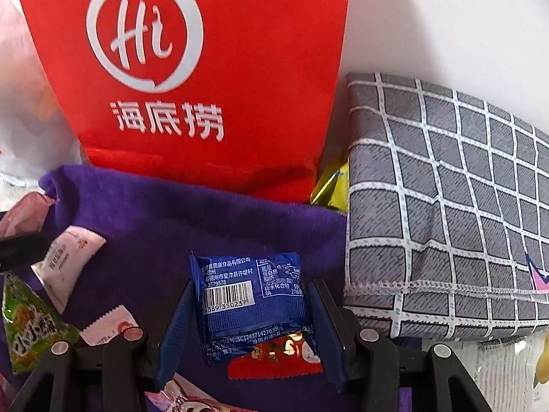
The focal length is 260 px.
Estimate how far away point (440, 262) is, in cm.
12.9
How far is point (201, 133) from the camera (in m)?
0.166
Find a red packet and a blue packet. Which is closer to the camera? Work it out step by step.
Red packet: at (287, 356), depth ~ 13.7 cm
Blue packet: at (249, 301), depth ~ 10.4 cm
Depths: 10.4 < 13.7
Closer: blue packet
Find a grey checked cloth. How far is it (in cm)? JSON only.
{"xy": [460, 227], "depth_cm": 14.2}
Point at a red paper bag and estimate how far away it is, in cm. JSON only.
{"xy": [188, 54], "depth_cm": 11.8}
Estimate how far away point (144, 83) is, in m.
0.140
